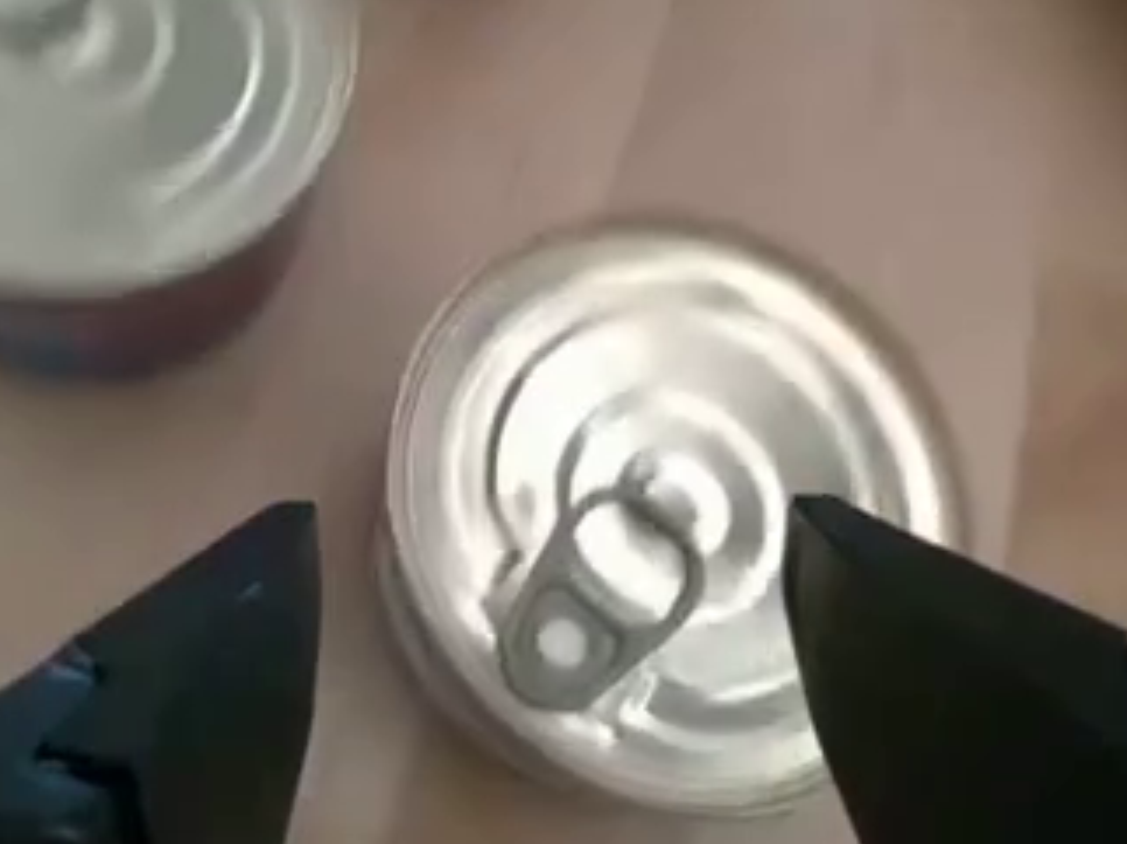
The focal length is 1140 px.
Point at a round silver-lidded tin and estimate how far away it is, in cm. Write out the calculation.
Position in the image: (659, 383)
Opposite edges: (508, 753), (792, 263)
Apparent span = sqrt((792 - 508)**2 + (753 - 263)**2) = 566 px
Real span ~ 8.4 cm
Depth = focal length * real span / apparent span = 1140 * 8.4 / 566 = 16.9 cm
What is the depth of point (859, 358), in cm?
17.0
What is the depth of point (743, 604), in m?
0.154
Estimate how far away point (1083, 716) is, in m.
0.064
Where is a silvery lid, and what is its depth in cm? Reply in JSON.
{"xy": [54, 1], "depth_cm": 17.1}
